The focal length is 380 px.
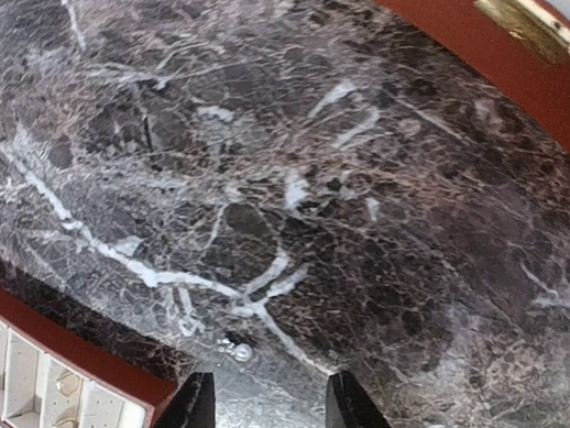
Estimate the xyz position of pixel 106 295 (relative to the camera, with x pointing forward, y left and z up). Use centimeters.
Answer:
(15.2, 7.9, -3.7)

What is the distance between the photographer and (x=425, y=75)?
0.475ft

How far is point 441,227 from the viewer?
0.461 feet

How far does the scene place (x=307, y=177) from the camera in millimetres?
147

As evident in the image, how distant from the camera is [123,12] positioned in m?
0.161

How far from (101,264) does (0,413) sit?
10.0 cm

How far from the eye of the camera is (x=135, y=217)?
0.502 feet

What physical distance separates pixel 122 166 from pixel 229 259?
0.063 meters

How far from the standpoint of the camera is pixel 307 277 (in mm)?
144

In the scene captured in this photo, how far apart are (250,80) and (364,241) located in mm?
81

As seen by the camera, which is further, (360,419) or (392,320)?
(392,320)

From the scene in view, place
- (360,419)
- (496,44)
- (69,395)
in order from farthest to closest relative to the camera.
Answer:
1. (69,395)
2. (496,44)
3. (360,419)

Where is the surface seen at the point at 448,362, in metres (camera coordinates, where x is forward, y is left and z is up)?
(0.136, -0.067, -0.061)

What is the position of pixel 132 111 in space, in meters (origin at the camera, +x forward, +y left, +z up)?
(0.156, 0.069, 0.046)

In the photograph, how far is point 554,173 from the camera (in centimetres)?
13.6

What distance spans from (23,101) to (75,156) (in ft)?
0.179

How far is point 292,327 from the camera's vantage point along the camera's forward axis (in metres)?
0.144

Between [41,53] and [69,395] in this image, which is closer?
[69,395]

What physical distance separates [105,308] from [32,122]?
104 mm

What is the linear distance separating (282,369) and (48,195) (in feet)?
0.441

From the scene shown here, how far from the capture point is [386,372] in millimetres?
139

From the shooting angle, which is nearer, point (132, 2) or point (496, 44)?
point (496, 44)

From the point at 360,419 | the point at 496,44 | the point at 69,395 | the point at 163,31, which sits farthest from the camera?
the point at 163,31
